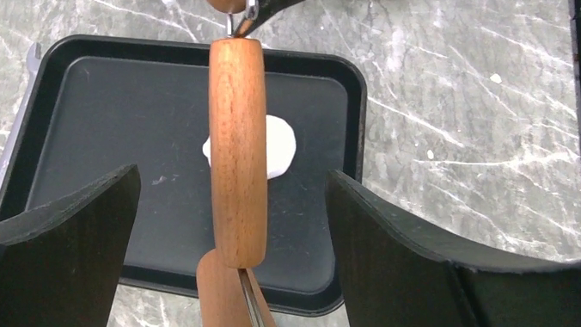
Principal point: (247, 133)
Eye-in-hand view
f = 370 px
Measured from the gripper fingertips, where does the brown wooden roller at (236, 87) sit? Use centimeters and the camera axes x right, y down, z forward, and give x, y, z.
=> 0.2, -3.4, -1.1
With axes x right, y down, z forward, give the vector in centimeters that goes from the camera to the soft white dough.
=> 3.2, 0.0, 36.5
